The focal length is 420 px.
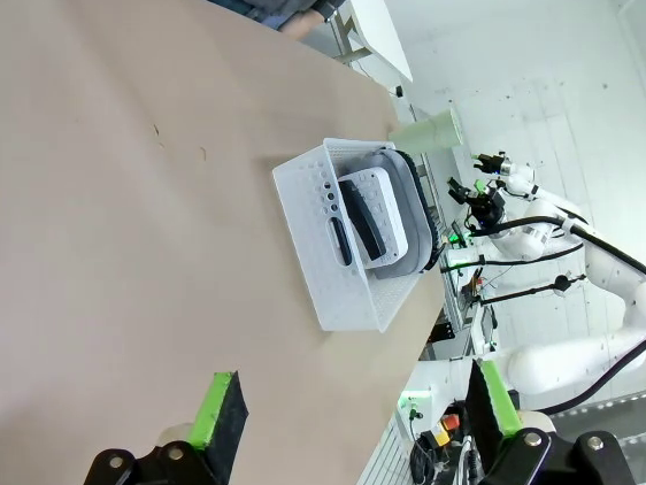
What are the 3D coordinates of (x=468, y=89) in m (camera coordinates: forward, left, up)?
(2.937, -1.118, 1.186)

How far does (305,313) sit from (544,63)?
121.16 inches

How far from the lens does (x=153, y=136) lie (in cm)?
30.4

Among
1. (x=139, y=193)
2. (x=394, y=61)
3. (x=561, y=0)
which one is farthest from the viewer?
(x=561, y=0)

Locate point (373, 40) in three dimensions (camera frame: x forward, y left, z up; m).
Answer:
(1.173, -0.153, 0.619)

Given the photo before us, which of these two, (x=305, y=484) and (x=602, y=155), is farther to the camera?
(x=602, y=155)

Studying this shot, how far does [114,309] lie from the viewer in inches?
9.48

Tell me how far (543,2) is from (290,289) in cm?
321.3

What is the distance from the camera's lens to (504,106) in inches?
111.75

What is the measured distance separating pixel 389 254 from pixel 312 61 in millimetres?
333

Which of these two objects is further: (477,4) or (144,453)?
(477,4)

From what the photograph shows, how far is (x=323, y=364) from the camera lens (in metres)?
0.45

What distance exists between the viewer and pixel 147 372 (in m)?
0.25

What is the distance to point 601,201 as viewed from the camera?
8.629 ft

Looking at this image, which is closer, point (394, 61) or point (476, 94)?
point (394, 61)

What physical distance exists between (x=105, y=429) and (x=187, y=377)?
8.0 cm

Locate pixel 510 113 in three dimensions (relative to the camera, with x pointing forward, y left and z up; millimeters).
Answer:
(2828, -1415, 980)

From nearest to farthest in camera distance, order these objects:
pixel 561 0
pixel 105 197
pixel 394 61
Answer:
pixel 105 197, pixel 394 61, pixel 561 0

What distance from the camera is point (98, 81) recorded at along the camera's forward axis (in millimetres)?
260

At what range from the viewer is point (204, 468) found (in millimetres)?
90

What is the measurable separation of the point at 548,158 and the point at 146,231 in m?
3.14

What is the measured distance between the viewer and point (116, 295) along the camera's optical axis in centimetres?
24.6

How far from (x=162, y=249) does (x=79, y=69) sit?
0.488ft
